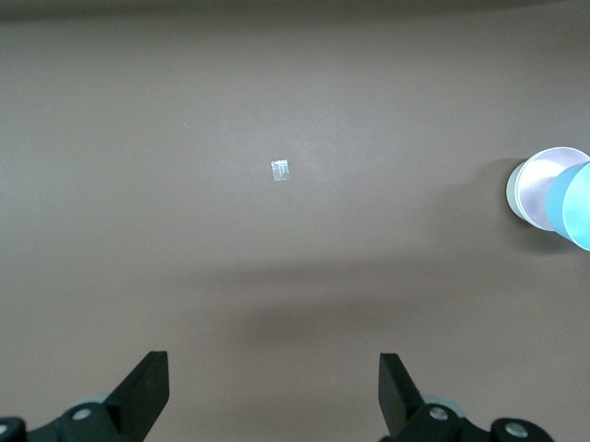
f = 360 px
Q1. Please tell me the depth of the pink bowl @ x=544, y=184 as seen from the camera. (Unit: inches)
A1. 20.1 inches

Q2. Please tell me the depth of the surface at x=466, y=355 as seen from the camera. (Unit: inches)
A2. 22.3 inches

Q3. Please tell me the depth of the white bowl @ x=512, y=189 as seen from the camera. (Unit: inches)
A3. 20.7 inches

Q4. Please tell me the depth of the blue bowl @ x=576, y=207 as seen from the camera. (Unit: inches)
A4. 16.9 inches

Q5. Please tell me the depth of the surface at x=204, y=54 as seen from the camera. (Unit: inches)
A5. 21.4 inches

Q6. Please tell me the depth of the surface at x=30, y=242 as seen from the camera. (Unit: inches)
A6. 22.4 inches

